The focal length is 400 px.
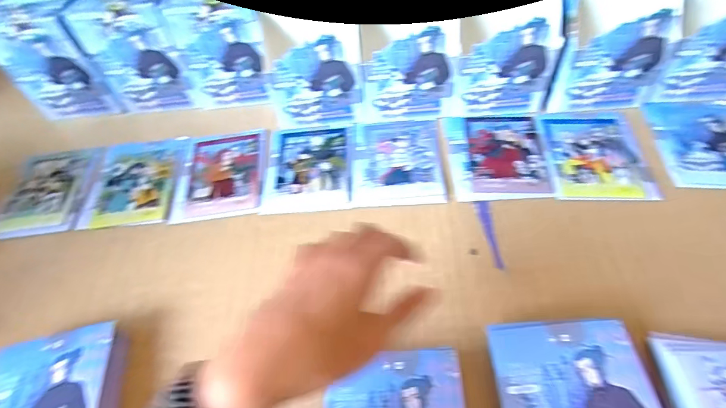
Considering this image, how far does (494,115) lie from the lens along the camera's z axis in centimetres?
53.1

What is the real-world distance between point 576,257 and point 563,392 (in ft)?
0.478

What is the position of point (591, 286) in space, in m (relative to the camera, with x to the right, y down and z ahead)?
(0.220, 0.079, 0.388)

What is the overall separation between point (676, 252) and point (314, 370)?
390 millimetres

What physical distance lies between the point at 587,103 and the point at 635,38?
0.298 feet

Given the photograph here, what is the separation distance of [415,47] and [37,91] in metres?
0.526

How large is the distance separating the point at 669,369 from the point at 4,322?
25.25 inches

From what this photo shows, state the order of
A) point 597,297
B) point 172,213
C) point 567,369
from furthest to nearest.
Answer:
point 172,213, point 597,297, point 567,369

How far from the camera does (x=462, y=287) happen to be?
404 mm

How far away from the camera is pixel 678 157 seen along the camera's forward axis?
463 millimetres

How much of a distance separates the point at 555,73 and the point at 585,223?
0.192 m

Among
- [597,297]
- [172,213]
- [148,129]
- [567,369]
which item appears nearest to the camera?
[567,369]

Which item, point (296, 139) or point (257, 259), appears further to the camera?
point (296, 139)

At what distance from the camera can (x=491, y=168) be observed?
0.480m

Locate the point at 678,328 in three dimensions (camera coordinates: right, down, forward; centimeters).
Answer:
(28.0, 11.0, 35.6)

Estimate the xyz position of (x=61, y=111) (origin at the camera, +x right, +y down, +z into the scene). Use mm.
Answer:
(-442, -136, 590)

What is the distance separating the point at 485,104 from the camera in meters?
0.521

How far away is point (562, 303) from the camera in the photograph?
38.0cm

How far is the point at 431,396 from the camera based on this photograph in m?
0.320

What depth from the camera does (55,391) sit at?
348mm

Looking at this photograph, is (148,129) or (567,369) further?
(148,129)

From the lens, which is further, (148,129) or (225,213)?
(148,129)

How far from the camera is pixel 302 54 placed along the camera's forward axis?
467 millimetres
